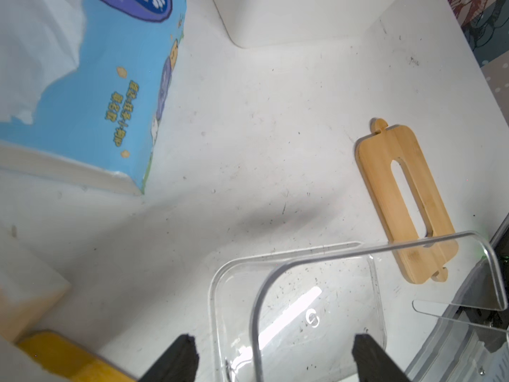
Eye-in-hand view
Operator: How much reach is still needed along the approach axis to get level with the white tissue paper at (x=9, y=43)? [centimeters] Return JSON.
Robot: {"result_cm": 5.7}
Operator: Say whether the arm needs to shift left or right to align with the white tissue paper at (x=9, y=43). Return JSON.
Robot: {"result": "left"}
